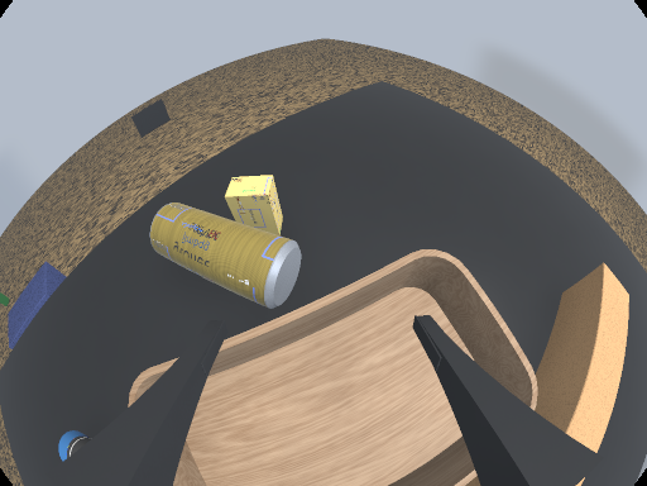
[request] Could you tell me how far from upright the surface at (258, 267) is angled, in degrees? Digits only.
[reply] 66
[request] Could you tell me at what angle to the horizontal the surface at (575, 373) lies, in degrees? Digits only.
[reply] 90
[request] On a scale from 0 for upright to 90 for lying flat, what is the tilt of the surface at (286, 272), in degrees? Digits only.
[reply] 0
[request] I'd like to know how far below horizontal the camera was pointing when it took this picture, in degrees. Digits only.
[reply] 57
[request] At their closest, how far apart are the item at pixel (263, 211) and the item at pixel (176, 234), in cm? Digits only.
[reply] 0.5
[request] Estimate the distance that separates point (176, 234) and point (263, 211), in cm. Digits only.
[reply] 7.5
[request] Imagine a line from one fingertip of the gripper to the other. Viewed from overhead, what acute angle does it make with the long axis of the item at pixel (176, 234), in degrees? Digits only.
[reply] 23
